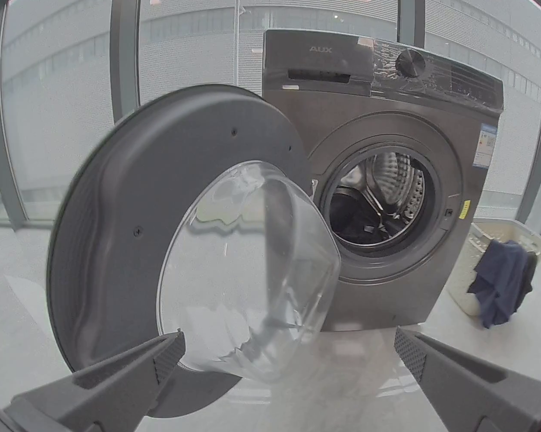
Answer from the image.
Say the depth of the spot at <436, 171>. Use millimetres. 444 mm.
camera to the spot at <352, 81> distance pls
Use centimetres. 37.4 cm.
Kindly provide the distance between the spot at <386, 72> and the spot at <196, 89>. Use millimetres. 375 mm.
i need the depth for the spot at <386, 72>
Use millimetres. 355 mm.
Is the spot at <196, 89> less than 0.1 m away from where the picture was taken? No.
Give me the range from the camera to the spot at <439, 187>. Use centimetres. 45.6 cm.
